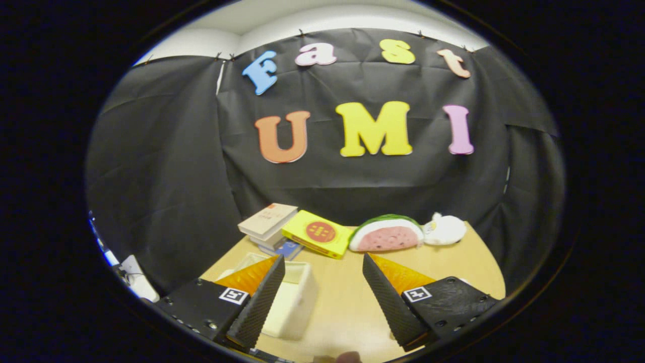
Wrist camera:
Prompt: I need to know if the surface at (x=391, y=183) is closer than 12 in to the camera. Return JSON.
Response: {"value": false}

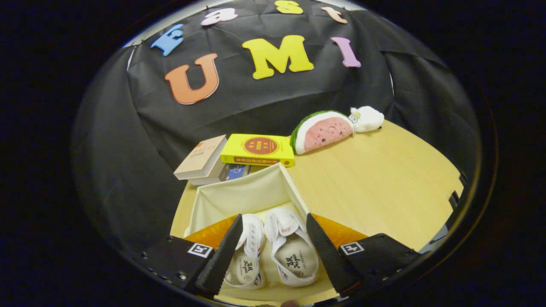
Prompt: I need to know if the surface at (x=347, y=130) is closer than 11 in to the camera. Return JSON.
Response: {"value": false}

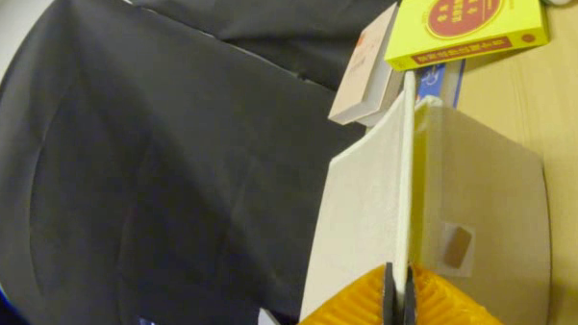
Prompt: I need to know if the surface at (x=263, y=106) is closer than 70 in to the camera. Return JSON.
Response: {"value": true}

